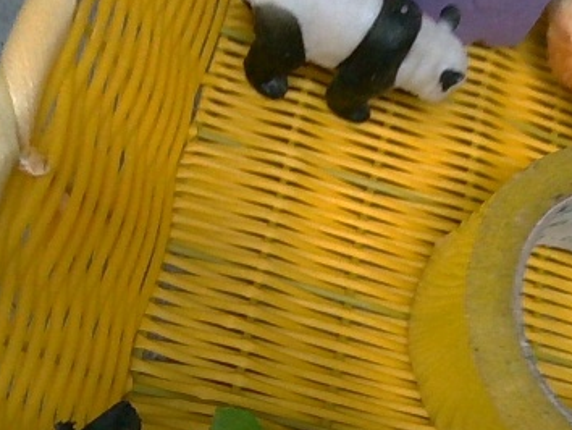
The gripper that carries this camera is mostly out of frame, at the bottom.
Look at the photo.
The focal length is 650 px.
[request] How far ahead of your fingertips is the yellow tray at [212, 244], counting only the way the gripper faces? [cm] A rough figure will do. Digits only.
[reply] 11
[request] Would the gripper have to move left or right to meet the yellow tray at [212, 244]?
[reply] left
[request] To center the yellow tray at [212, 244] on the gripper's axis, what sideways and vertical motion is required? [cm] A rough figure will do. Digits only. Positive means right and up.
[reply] -5, -2
